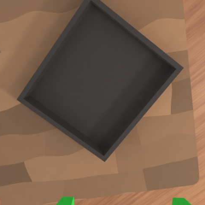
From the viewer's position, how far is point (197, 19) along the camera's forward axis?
33.3cm

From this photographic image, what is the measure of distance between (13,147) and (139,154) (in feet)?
0.699

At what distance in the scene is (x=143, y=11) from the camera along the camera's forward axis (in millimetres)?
333

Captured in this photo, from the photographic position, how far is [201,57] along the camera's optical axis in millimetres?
345

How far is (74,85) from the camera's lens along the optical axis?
1.184 ft

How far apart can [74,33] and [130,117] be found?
155 millimetres

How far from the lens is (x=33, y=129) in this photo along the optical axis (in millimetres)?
385

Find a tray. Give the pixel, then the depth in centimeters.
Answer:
[98, 79], 35.7 centimeters

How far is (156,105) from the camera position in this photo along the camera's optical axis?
1.195 feet

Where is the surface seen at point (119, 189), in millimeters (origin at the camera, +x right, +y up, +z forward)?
(29, -152, 403)

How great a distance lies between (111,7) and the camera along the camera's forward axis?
33.4 cm

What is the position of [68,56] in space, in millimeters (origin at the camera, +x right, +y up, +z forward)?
(-51, 70, 351)

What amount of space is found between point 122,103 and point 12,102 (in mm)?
175

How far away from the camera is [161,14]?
1.091 feet

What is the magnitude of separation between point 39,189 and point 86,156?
0.347 feet
